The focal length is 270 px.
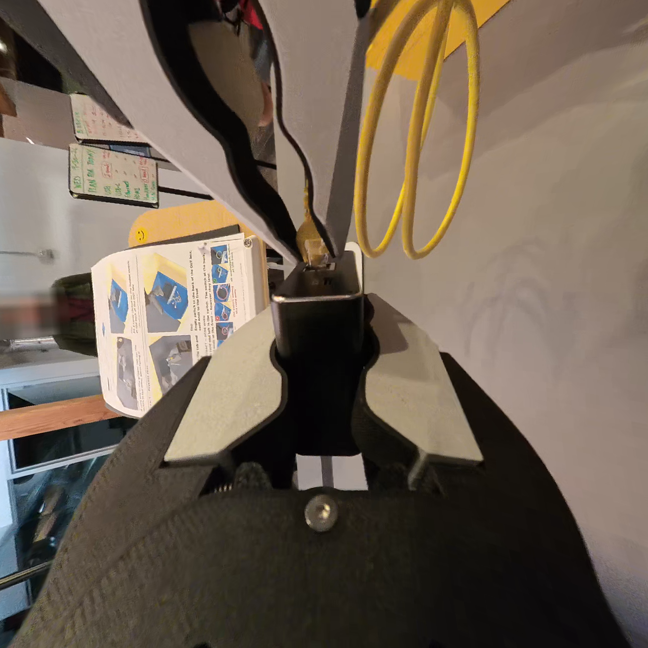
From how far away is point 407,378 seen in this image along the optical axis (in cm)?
8.2

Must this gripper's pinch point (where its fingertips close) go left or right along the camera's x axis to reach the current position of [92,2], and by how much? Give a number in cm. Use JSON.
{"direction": "left", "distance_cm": 4.8}

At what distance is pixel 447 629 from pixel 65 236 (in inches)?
196.96

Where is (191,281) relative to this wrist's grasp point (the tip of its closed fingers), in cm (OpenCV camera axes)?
(-20.6, -5.6, 28.0)

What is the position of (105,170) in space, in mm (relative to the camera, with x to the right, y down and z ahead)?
(-974, -683, 1213)

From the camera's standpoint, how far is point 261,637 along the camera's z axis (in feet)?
0.120

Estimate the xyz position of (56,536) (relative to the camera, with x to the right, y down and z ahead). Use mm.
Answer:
(-3527, 2803, 3581)

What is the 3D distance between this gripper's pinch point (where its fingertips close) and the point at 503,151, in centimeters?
25.9

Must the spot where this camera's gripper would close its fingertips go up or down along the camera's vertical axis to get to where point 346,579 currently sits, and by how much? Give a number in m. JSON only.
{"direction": "down", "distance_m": 0.050}

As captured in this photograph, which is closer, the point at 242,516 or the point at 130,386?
the point at 242,516

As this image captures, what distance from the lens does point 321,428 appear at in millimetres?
95

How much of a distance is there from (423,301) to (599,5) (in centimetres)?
26.5

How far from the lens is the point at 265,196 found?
0.302 ft

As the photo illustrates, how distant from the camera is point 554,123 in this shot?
0.226 meters

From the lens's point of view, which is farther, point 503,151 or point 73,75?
point 503,151

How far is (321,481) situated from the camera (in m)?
0.626

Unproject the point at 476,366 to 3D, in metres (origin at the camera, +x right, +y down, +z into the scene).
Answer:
(0.168, 0.046, 0.300)

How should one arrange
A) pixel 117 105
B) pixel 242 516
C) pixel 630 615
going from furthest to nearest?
pixel 630 615 > pixel 117 105 > pixel 242 516

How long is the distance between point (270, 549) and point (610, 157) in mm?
314

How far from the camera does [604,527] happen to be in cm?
22.1

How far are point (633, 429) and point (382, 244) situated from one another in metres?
0.233

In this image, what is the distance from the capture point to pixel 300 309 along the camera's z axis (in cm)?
8.1

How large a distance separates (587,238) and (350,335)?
0.250 metres

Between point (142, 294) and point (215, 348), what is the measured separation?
0.156 meters

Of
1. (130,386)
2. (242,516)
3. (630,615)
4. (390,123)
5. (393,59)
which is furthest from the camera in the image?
(130,386)

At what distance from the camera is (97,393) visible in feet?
11.896

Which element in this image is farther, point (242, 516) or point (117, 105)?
point (117, 105)
